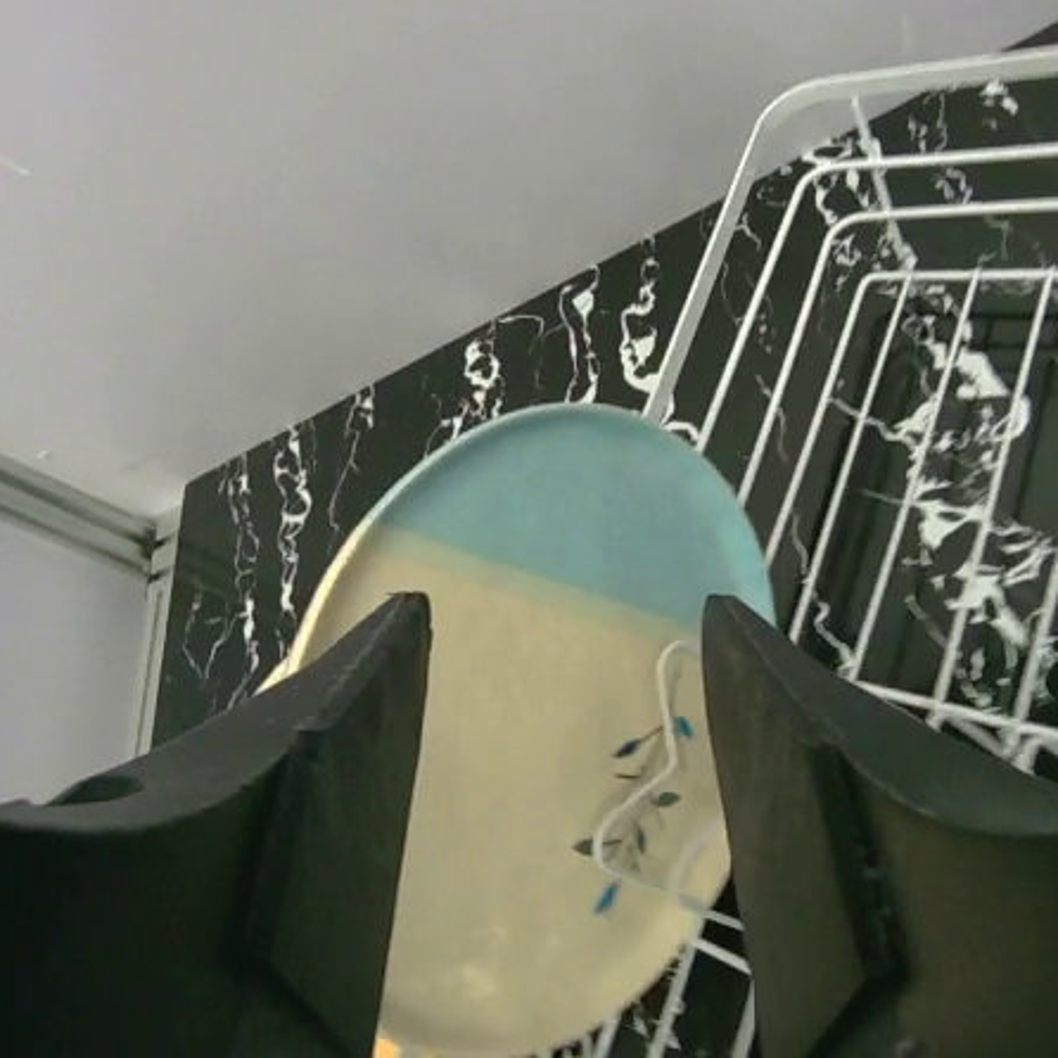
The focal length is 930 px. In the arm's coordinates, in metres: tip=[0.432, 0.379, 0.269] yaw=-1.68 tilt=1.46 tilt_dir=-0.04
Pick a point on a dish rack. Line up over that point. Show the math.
Dish rack: at (888, 463)
Where the gripper would land: (951, 869)
Error right in the picture ≈ 0.011 m (as if seen from straight overhead; perspective puts the point's pixel left of the landing spot)
Error up in the picture ≈ 0.166 m
Picture right, in the arm's axes = (cos(yaw), sin(yaw)) = (cos(-1.68), sin(-1.68)) = (-0.109, -0.994)
Picture up, in the arm's axes = (-sin(yaw), cos(yaw)) = (0.994, -0.109)
Move = error right × picture right + error up × picture up = 0.011 × (-0.109, -0.994) + 0.166 × (0.994, -0.109) = (0.164, -0.029) m
Target = tip + move = (0.432, 0.379) + (0.164, -0.029) = (0.596, 0.350) m
Distance to move = √(0.164² + (-0.029)²) = 0.167 m
Lined up before the move (within 0.02 m)? 0.167 ≥ 0.02, so no
